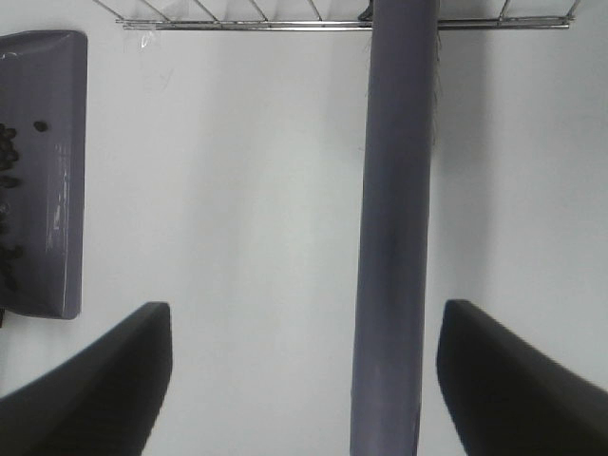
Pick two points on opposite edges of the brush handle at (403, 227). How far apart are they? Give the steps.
True size ≈ 2.8 cm
Edges: (361, 226), (428, 229)
Size in the image = √((428 − 361)² + (229 − 226)²) = 67 px
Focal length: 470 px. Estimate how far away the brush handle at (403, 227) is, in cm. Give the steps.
Distance = focal length × true size ÷ size in the image = 470 × 2.8 ÷ 67 = 19.6 cm
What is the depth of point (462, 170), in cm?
29.9
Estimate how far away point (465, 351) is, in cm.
10.4
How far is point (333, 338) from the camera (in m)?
0.33
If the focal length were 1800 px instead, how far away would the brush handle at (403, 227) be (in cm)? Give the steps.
Distance = focal length × true size ÷ size in the image = 1800 × 2.8 ÷ 67 = 75.2 cm
